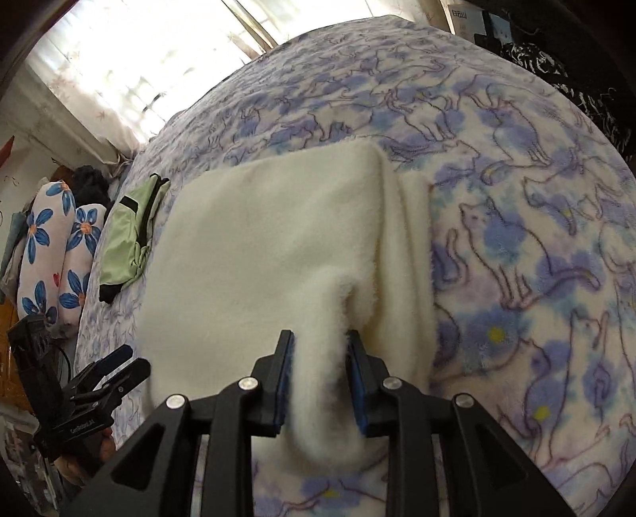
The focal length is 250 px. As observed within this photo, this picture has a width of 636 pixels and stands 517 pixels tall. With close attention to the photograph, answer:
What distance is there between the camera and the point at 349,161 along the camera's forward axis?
183 millimetres

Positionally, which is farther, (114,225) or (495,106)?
(114,225)

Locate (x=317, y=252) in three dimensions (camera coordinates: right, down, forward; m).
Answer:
(-0.001, -0.014, 0.158)

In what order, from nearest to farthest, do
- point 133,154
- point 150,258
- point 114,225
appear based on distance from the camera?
point 150,258, point 114,225, point 133,154

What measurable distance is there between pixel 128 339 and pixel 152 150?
929 millimetres

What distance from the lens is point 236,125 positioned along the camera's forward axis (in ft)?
1.502

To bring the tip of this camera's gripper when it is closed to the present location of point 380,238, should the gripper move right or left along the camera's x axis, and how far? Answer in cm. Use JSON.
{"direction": "right", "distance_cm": 3.9}

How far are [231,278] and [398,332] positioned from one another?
0.126m

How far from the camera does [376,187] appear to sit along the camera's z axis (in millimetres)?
169

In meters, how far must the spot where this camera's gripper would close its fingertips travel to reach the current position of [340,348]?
0.028

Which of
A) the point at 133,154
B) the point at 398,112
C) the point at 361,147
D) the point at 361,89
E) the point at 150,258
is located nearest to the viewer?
the point at 361,147

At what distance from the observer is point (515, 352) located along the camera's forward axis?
125 mm

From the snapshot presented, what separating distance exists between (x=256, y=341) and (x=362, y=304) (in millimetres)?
72

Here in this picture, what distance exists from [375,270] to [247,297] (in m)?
0.090

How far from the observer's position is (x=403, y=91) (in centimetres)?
27.8

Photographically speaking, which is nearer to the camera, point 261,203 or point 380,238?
point 380,238

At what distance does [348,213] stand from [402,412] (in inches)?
5.10

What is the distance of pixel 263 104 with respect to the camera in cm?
43.7

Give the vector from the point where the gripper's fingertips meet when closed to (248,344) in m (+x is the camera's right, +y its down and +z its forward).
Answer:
(-0.047, 0.009, 0.022)

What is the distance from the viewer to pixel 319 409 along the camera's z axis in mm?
91

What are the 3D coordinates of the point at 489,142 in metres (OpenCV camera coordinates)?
(0.190, -0.146, 0.192)

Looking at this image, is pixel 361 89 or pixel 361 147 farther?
pixel 361 89

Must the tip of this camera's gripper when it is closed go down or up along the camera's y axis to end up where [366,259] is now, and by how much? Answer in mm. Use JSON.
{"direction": "up", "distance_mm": 46}

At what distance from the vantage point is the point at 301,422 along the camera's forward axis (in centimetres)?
9.1

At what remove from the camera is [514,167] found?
172 mm

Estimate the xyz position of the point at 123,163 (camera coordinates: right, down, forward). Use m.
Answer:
(-1.186, -0.674, 1.010)

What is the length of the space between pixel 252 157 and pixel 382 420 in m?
0.403
